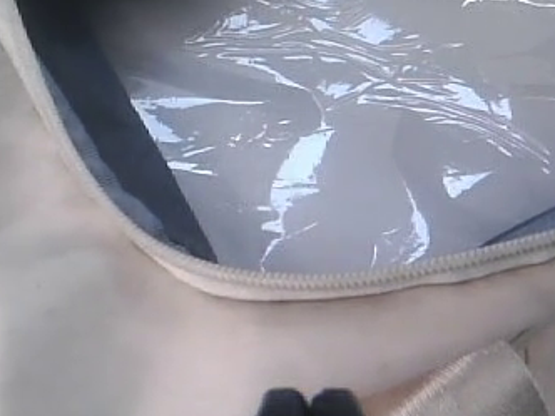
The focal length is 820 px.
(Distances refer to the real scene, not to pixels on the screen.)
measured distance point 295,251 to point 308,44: 3.9 inches
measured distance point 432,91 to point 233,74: 3.4 inches
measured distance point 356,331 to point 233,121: 7.6 inches
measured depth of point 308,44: 14.3 inches
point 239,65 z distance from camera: 14.1 inches
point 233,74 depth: 14.1 inches
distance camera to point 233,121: 13.7 inches
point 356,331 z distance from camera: 6.6 inches
